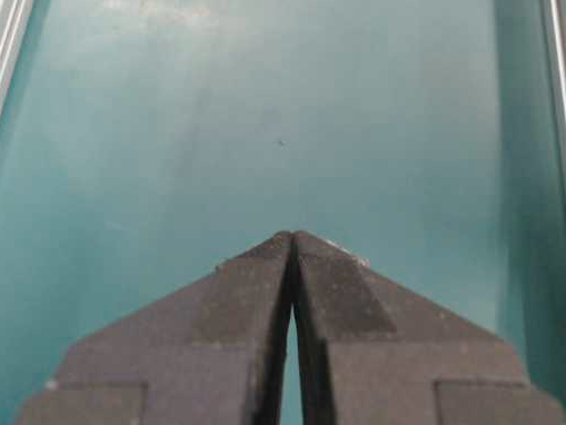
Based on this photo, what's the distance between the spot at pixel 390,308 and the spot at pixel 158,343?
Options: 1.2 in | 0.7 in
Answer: 1.2 in
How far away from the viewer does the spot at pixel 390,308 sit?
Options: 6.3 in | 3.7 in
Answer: 3.7 in
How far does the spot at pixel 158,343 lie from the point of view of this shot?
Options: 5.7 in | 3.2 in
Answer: 3.2 in
